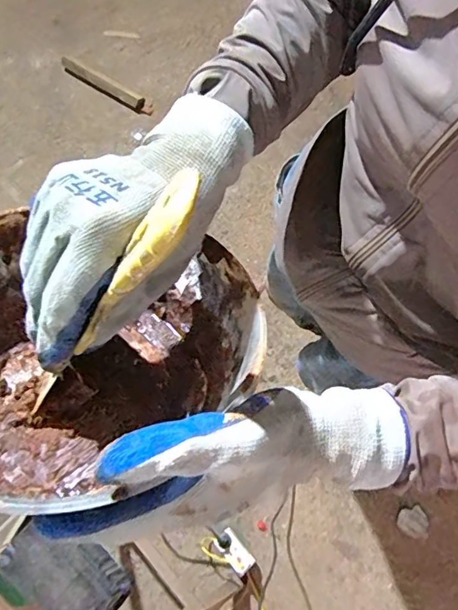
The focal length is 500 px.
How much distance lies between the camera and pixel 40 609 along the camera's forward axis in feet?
2.199

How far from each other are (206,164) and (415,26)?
5.04 inches

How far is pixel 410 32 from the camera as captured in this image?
20.6cm

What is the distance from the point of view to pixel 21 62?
1.490m

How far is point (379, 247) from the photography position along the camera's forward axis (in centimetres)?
32.0

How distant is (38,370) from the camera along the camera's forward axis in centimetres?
35.0

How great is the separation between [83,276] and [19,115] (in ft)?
4.671

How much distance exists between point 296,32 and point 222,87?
7.5cm

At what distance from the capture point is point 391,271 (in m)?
0.320

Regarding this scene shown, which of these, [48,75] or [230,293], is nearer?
[230,293]

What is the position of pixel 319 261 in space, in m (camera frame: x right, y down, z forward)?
(0.078, -0.038, 0.413)

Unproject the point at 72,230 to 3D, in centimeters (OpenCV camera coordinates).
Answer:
(-7.5, -3.7, 24.3)

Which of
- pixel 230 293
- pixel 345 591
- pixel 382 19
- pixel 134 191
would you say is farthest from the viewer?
pixel 345 591

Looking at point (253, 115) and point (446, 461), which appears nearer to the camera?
point (446, 461)

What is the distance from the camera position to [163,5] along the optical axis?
1477 mm

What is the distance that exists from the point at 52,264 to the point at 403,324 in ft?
0.789

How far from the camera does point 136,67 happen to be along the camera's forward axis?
1.449 m

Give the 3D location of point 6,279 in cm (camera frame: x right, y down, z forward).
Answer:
(-15.3, -1.9, 35.6)

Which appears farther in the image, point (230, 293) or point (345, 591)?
point (345, 591)

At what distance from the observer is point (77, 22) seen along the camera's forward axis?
150.0 cm

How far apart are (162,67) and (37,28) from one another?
413mm

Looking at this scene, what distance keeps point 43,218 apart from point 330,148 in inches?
10.50

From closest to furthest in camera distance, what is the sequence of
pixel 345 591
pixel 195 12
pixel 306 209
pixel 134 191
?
pixel 134 191 → pixel 306 209 → pixel 345 591 → pixel 195 12
